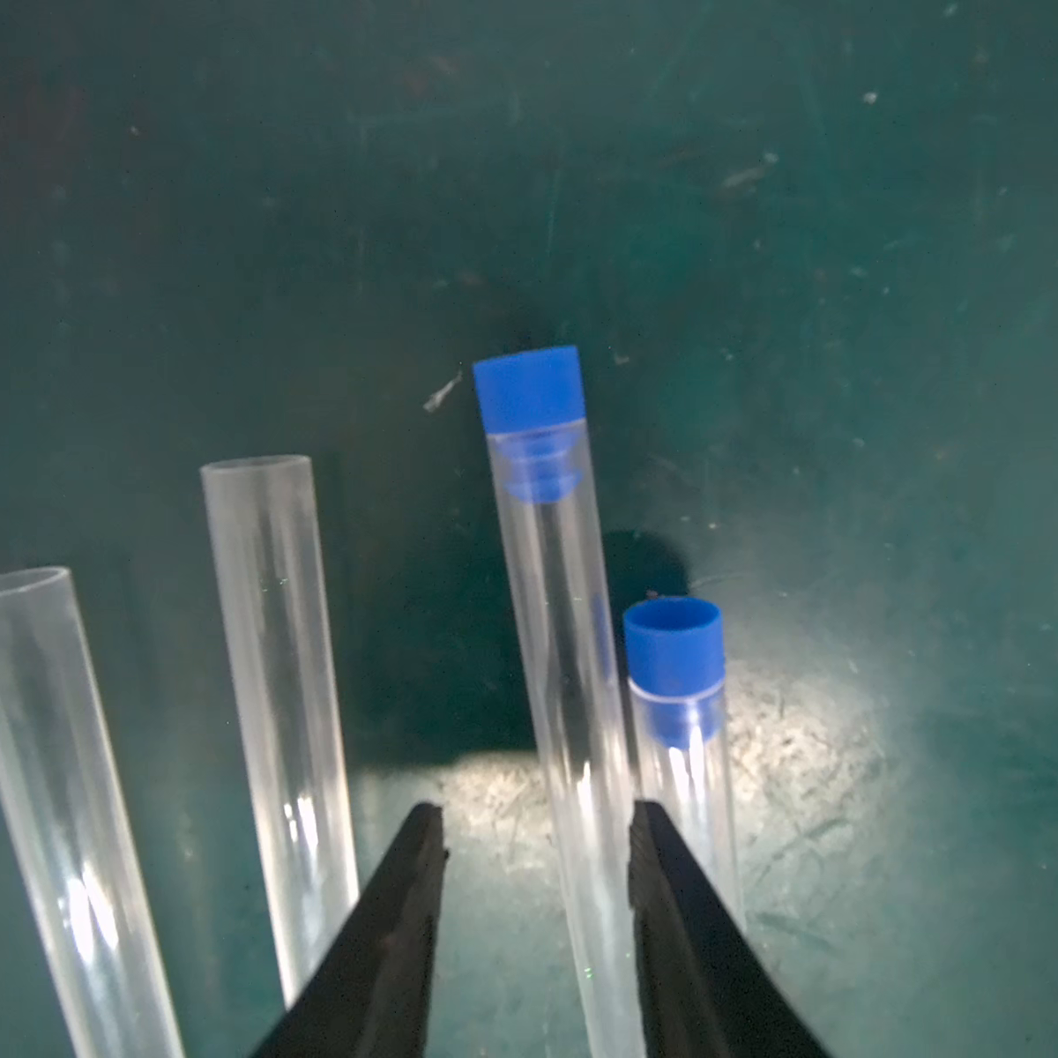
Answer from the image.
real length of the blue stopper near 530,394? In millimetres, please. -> 15
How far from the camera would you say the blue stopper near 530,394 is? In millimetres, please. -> 82
